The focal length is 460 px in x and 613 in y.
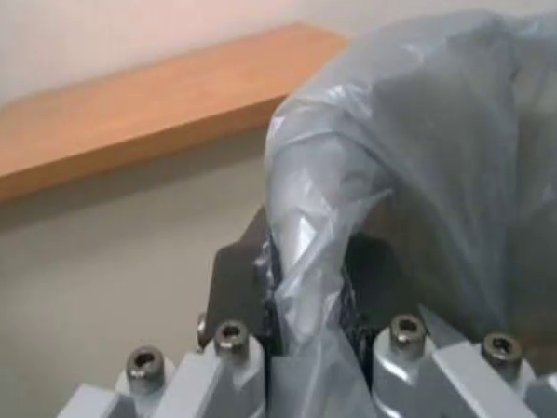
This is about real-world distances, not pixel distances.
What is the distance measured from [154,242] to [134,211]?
22 mm

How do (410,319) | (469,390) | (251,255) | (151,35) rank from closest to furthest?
(469,390)
(410,319)
(251,255)
(151,35)

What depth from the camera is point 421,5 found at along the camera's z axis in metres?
0.66

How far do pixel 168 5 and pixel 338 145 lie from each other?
51.7cm

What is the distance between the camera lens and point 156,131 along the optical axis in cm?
29.4

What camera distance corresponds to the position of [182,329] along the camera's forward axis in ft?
1.15

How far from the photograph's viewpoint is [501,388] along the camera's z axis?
8.0 centimetres

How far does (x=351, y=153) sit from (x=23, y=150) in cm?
28.5

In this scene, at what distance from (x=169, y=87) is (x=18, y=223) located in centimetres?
16.0

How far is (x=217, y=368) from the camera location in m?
0.09

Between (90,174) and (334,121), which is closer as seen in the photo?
(334,121)

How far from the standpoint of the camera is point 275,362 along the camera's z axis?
0.362ft

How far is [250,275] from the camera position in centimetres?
12.3

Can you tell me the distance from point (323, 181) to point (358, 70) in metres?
0.03

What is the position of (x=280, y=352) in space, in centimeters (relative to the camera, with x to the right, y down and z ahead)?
(0.1, 2.7, 11.5)

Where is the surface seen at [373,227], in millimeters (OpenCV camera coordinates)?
(30, 5, 146)

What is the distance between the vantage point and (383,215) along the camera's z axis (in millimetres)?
147

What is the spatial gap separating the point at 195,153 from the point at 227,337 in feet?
0.73

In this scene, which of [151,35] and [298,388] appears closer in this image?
[298,388]

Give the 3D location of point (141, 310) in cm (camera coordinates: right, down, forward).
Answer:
(-10.3, 5.8, 33.9)

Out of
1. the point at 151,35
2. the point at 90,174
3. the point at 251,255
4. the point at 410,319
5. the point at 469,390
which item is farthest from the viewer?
the point at 151,35

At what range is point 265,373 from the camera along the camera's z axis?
108 mm

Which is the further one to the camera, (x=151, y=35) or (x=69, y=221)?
(x=151, y=35)
